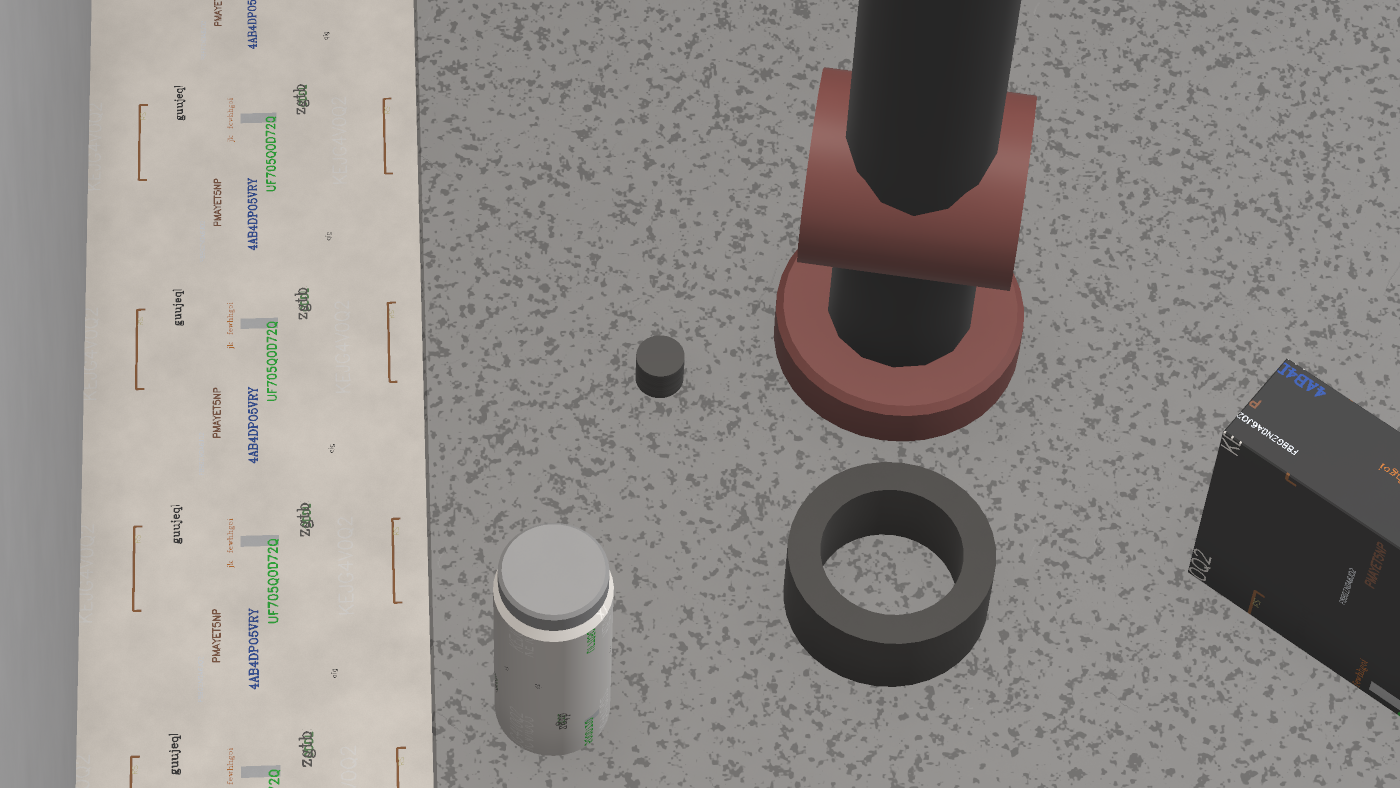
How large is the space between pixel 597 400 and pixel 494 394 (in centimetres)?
5.7

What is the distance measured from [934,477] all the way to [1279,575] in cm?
19.0

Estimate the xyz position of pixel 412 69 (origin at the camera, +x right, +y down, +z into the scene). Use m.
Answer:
(-0.238, -0.269, 3.764)

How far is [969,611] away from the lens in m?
2.382

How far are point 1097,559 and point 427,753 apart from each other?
1.078 meters

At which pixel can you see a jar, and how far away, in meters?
(552,639), 2.271 meters

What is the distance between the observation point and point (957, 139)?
2277mm

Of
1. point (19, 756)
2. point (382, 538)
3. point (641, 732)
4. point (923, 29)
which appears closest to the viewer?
point (923, 29)

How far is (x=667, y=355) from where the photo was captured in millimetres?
2489

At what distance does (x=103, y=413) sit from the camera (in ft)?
11.746

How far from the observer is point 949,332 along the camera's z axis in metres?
2.461

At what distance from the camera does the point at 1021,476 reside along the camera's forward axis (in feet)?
8.145

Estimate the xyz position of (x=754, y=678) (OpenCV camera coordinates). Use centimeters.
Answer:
(2.9, 15.1, 241.2)

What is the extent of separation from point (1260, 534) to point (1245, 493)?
3.1cm

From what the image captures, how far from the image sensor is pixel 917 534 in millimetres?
2452

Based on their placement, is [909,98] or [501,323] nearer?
[909,98]

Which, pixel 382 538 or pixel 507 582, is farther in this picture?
pixel 382 538

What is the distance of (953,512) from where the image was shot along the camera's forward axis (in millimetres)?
2414
